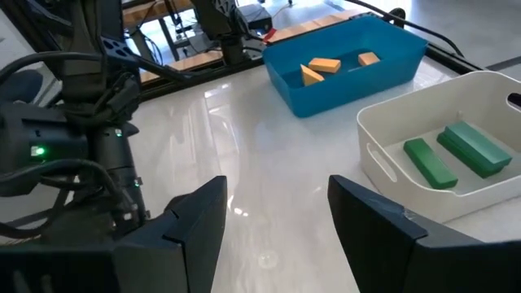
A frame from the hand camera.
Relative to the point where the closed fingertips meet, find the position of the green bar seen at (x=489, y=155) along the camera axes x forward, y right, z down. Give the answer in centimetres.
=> (19.3, 25.6, -0.6)
